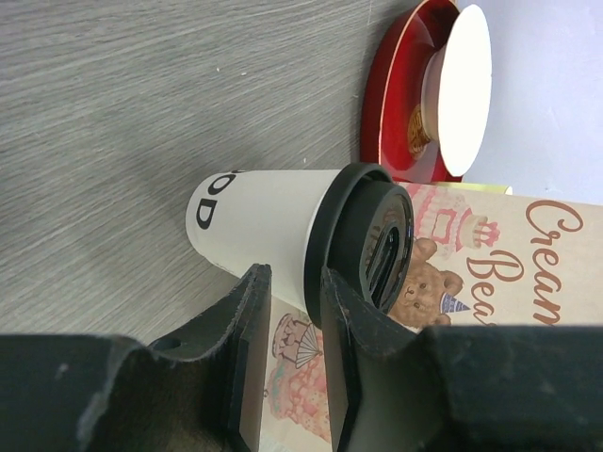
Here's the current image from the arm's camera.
Is the separation between the takeout coffee cup at <298, 221> and the tool tip below 1 cm? Answer yes or no. Answer: No.
Where does the black lid sit laterally compared with the fingertips? I need it in centimetres. No need to be exact. Answer: Right by 3 cm.
From this vantage point, how far off is the black lid? I need it in centimetres. No need to be exact. Answer: 15 cm.
